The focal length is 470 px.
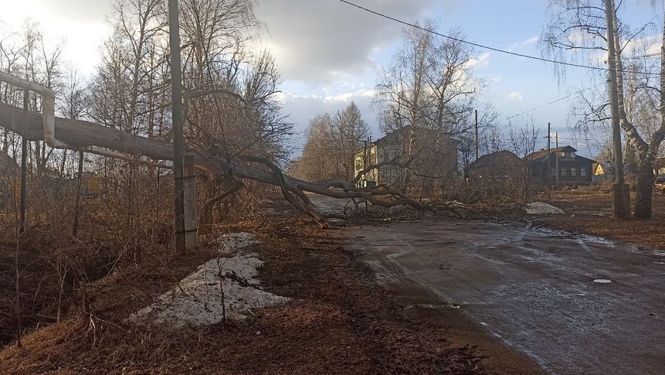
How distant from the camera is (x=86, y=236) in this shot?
9428mm

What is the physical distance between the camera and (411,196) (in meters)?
28.0

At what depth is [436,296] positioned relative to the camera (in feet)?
22.6

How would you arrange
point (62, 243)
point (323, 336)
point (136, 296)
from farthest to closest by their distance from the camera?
1. point (62, 243)
2. point (136, 296)
3. point (323, 336)

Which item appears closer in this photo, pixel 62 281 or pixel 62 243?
pixel 62 281

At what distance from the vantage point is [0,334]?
19.7 feet

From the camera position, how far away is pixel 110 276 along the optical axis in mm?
7598

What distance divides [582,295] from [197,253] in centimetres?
635

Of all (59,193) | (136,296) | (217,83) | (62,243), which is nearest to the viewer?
(136,296)

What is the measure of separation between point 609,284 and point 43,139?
1003 cm

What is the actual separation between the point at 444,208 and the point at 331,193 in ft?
18.5

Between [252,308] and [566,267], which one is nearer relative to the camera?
[252,308]

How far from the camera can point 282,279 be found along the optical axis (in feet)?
25.8

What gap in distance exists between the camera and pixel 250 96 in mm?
22065

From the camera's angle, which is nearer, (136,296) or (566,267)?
(136,296)

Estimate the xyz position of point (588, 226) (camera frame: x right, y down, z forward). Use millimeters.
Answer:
(8093, 1213, 15381)

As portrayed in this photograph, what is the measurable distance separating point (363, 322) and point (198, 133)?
362 inches

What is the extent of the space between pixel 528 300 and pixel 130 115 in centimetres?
1387

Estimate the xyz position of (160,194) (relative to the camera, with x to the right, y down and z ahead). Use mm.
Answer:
(-3467, 139, 9387)

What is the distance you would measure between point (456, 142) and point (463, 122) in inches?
67.7

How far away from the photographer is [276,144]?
902 inches

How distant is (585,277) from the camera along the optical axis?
8038 millimetres

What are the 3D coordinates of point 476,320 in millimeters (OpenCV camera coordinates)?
(1679, 1556, 5674)
